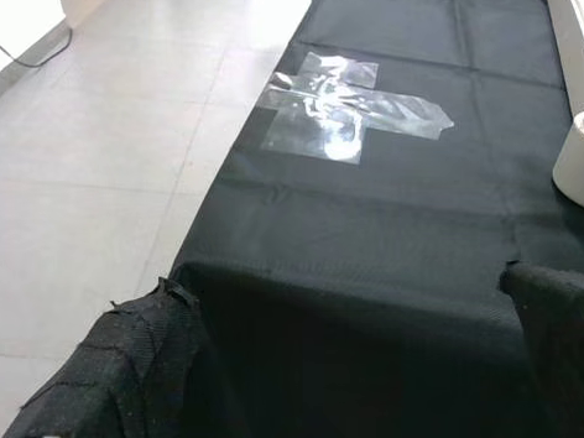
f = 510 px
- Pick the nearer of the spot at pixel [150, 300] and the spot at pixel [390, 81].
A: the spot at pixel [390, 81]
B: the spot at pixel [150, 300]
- B
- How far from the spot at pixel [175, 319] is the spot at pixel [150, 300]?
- 0.6 centimeters
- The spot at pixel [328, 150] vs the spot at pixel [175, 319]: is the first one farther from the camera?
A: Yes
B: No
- A
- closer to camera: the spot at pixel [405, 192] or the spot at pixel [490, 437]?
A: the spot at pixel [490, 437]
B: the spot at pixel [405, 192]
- A
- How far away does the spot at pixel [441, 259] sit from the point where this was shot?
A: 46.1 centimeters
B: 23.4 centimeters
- B
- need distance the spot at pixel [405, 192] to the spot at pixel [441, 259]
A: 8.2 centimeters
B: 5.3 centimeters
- B
